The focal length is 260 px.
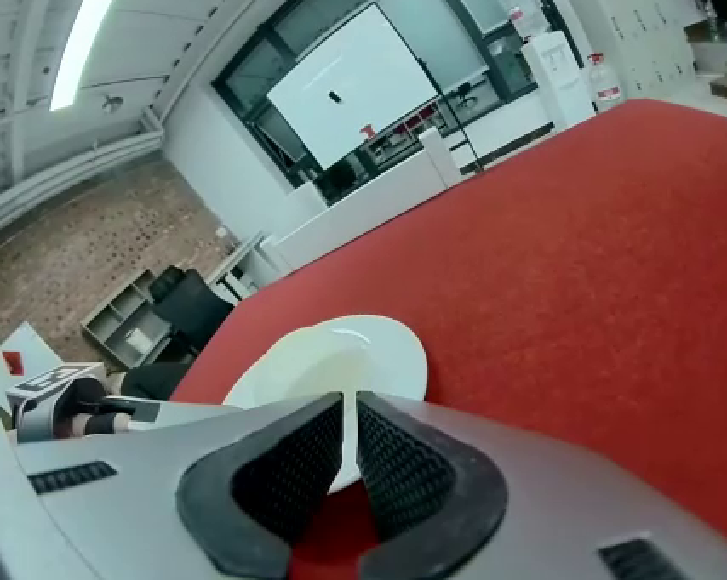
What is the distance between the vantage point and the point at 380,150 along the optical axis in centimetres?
268.5

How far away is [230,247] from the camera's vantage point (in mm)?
3132

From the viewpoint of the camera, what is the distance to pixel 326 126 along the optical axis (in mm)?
1945

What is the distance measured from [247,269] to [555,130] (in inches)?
147.01

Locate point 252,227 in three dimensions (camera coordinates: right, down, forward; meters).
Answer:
(-1.454, -0.826, 3.142)

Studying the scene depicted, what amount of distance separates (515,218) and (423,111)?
2.83 metres

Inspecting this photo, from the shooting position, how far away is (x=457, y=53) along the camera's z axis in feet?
6.26

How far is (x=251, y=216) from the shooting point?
3.05 m

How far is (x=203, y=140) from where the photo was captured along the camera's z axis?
8.159ft

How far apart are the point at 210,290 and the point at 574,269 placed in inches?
89.84

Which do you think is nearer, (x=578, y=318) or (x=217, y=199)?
(x=578, y=318)

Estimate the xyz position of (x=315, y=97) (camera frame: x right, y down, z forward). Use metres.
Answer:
(-0.377, -1.595, 1.792)

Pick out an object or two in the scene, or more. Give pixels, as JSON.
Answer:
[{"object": "ceiling light strip", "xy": [87, 7]}, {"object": "brick wall", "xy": [19, 261]}]

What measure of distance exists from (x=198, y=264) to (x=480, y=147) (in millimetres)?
3369

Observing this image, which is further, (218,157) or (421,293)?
(218,157)

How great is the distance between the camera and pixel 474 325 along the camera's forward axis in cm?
15.3

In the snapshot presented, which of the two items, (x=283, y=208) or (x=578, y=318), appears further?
(x=283, y=208)

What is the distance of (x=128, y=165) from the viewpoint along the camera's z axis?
220.1cm
